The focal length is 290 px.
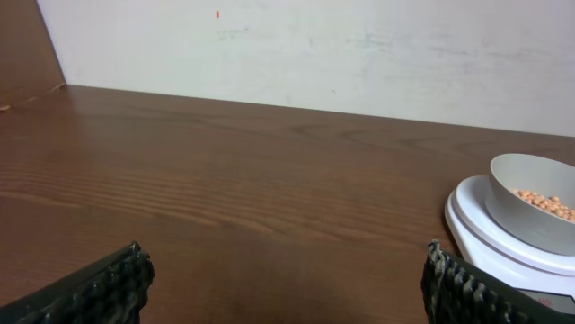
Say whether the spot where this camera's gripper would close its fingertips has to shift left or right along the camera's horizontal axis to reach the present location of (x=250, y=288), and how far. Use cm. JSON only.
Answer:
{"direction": "left", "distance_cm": 3.4}

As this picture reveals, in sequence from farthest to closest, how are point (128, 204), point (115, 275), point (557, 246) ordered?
point (128, 204), point (557, 246), point (115, 275)

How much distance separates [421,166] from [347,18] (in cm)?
27.9

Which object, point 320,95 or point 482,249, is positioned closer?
point 482,249

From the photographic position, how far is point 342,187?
0.389 metres

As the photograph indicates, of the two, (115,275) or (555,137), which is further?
(555,137)

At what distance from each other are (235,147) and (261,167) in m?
0.069

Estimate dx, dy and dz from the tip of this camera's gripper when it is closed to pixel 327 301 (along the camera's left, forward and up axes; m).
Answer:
(-0.034, 0.157, -0.087)

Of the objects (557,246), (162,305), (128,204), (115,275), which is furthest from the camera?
(128,204)

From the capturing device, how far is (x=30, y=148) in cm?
41.3

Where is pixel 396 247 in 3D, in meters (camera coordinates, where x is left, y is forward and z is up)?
(-0.114, 0.309, -0.091)

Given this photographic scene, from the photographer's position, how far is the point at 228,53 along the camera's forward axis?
21.42 inches

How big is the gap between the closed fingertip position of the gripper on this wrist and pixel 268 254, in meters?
0.204

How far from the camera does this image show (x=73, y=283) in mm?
67

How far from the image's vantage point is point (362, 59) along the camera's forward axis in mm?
533

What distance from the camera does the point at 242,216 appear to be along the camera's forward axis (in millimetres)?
332

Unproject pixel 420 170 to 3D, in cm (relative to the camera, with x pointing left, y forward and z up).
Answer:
(-19.8, 43.9, -1.2)

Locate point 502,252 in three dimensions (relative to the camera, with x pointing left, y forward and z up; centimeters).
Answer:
(-20.4, 27.6, -8.6)

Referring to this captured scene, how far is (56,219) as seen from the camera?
0.307 metres

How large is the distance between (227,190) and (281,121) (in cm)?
21.6

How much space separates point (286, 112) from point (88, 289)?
526 mm

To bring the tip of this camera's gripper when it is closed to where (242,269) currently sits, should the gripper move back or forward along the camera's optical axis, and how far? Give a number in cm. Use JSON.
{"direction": "forward", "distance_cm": 17.8}

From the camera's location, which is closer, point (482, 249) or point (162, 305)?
point (162, 305)

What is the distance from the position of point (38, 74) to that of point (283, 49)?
0.469 meters

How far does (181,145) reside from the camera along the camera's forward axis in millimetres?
449

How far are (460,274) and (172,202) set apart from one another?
0.321m

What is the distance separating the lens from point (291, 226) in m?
0.324
